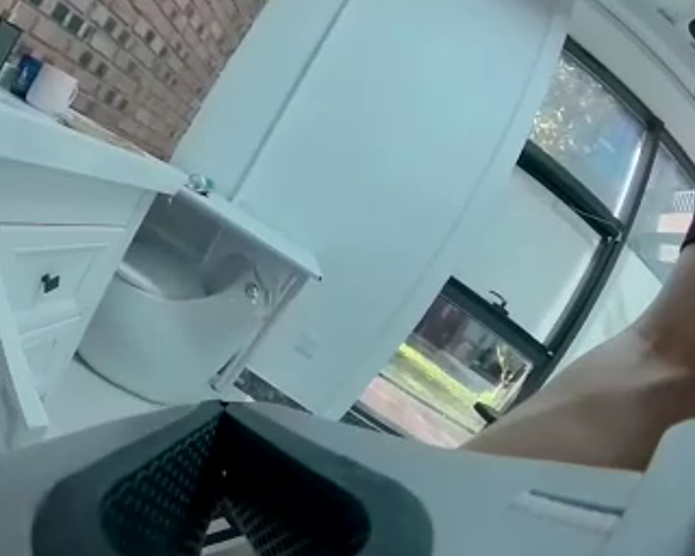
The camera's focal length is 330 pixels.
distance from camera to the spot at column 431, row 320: 1.91 m
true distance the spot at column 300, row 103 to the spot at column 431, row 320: 1.32 m
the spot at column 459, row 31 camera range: 1.41 m
